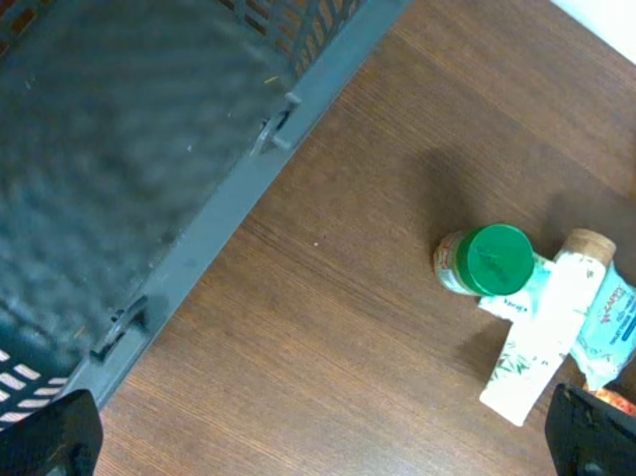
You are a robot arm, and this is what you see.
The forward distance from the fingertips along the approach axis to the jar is 29.2 cm.
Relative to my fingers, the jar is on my right.
